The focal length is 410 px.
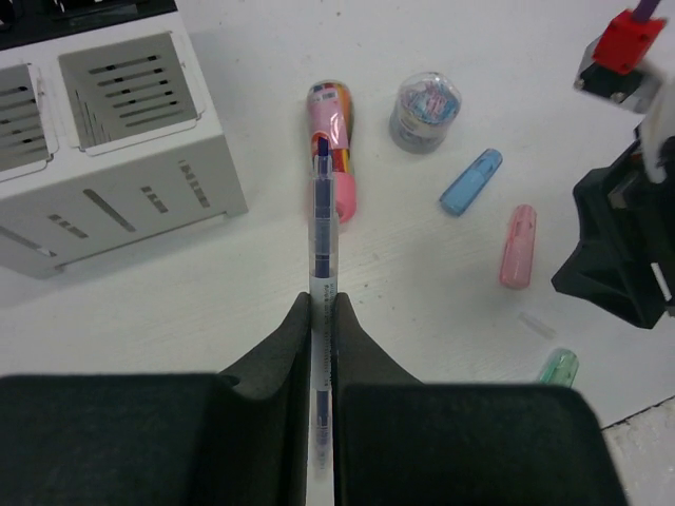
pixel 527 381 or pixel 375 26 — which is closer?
pixel 527 381

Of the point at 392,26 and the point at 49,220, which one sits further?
the point at 392,26

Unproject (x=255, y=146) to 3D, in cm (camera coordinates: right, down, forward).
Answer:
(-8.7, -10.8, 40.5)

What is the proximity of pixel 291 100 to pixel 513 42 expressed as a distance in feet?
0.876

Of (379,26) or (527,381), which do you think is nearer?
(527,381)

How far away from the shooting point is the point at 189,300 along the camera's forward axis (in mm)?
357

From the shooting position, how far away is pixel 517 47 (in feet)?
1.533

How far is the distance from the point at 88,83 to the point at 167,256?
0.484 feet

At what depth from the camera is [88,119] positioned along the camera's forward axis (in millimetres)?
287

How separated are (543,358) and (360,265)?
18.6cm

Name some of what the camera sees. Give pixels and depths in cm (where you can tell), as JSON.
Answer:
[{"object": "blue capsule", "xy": [470, 182], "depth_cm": 39.7}, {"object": "thin blue pen", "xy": [322, 226], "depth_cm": 13.1}, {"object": "pink patterned tube", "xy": [340, 158]}, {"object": "grey-blue roll", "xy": [425, 111], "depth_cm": 37.8}, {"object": "pink capsule", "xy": [518, 245], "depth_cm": 38.5}]

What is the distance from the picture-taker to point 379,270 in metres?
0.379

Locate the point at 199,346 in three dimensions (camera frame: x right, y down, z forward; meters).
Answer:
(-0.122, 0.077, 0.348)

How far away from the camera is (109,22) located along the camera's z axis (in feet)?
0.915

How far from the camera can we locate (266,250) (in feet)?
1.233

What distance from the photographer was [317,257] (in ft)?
0.441

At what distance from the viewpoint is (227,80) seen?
42.3 centimetres

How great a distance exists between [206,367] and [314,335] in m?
0.231
